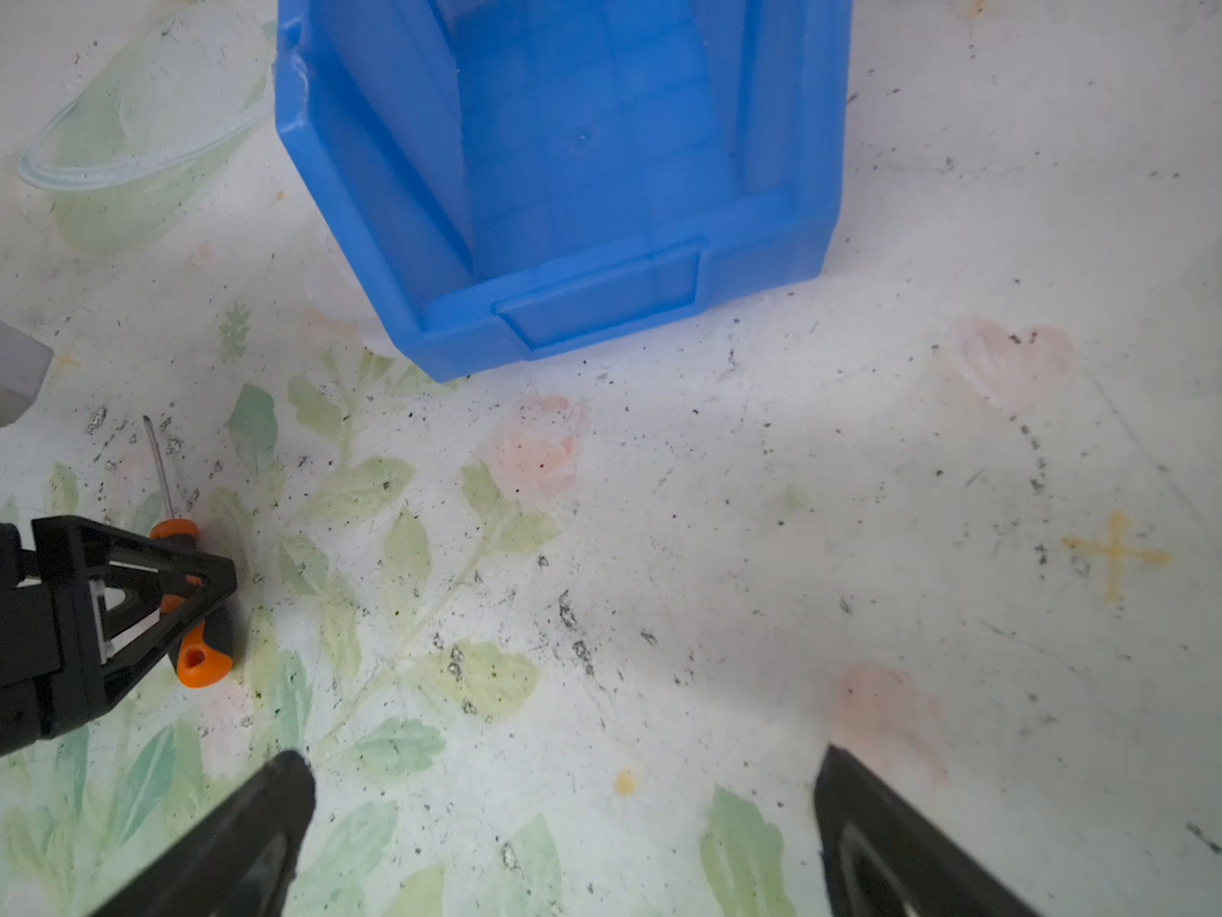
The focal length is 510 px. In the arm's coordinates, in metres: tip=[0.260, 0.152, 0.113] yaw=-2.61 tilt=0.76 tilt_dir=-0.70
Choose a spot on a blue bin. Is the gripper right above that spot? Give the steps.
Blue bin: at (594, 309)
Going straight down, the gripper lands at: (641, 694)
Error right in the picture ~ -0.005 m
Error up in the picture ~ 0.129 m
Picture right, in the arm's axes = (cos(yaw), sin(yaw)) = (cos(-2.61), sin(-2.61)) = (-0.862, -0.507)
Picture up, in the arm's axes = (-sin(yaw), cos(yaw)) = (0.507, -0.862)
Move = error right * picture right + error up * picture up = -0.005 * (-0.862, -0.507) + 0.129 * (0.507, -0.862) = (0.070, -0.109) m
New position = tip + move = (0.260, 0.152) + (0.070, -0.109) = (0.330, 0.043) m
Distance to move = sqrt(0.070**2 + (-0.109)**2) = 0.130 m
Lined up (within 0.02 m)? 0.130 >= 0.02, so no
